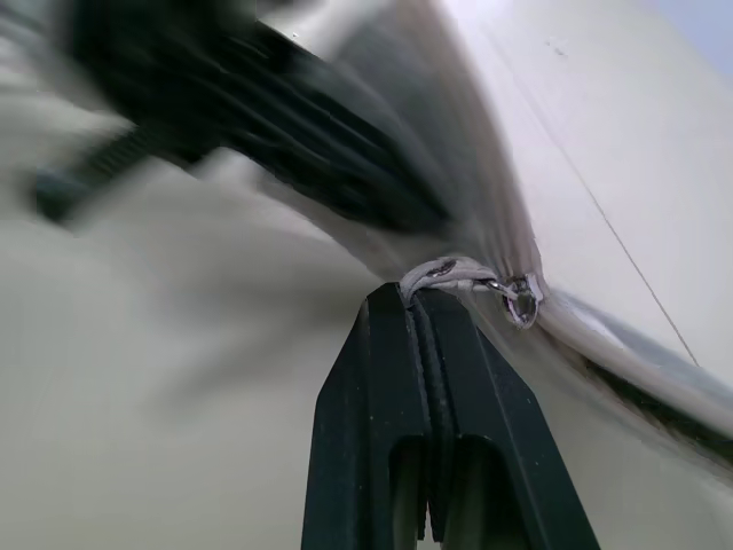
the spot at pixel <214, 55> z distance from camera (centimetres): 11.2
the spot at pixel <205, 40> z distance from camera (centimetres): 11.0
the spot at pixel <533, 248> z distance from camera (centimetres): 10.0
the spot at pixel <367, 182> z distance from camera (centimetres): 11.7
